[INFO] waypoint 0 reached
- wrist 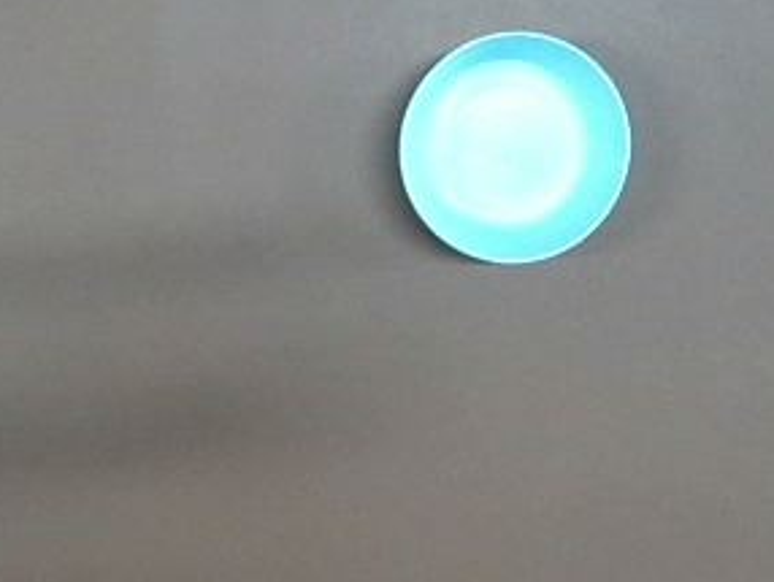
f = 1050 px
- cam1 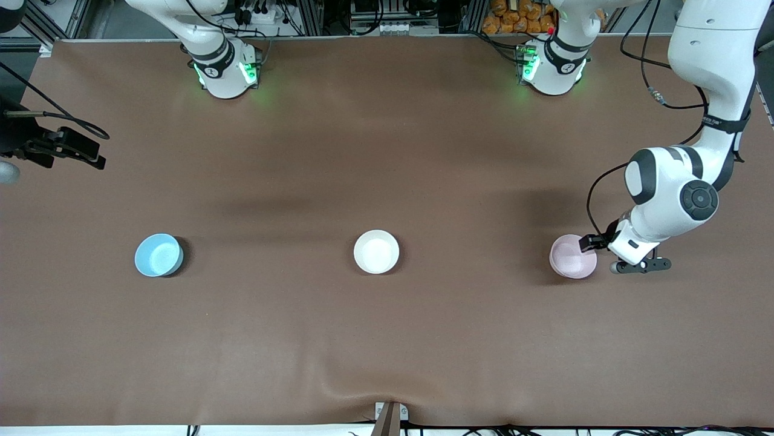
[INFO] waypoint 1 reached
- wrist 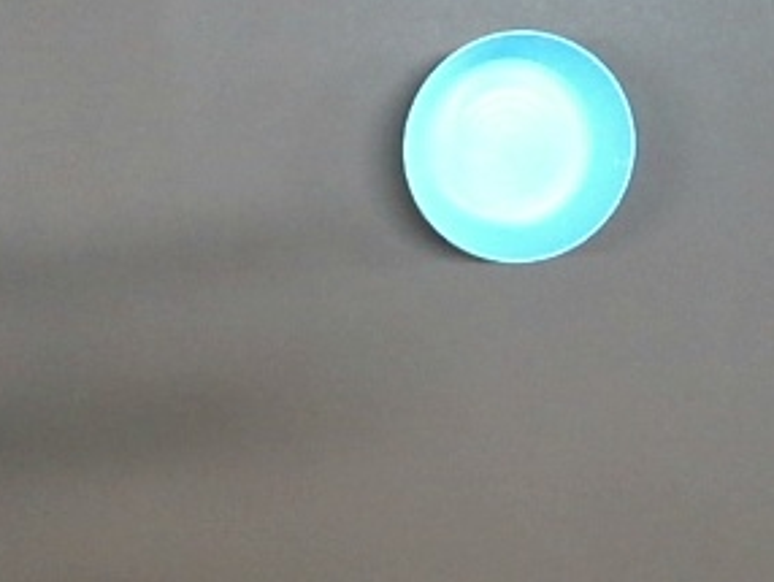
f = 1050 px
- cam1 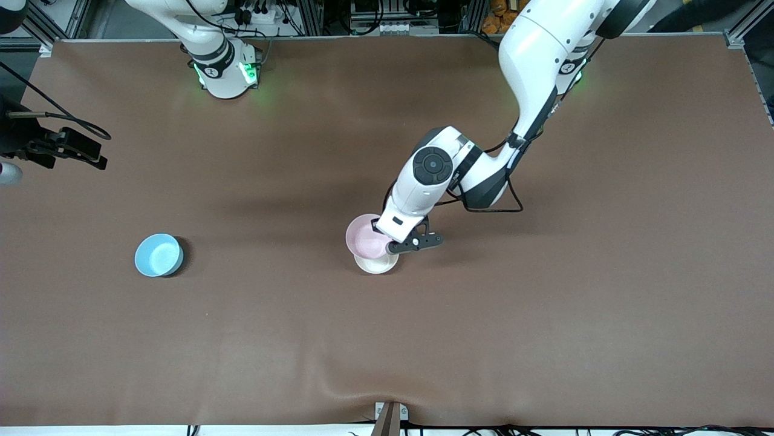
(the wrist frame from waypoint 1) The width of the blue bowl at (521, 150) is 12.5 centimetres.
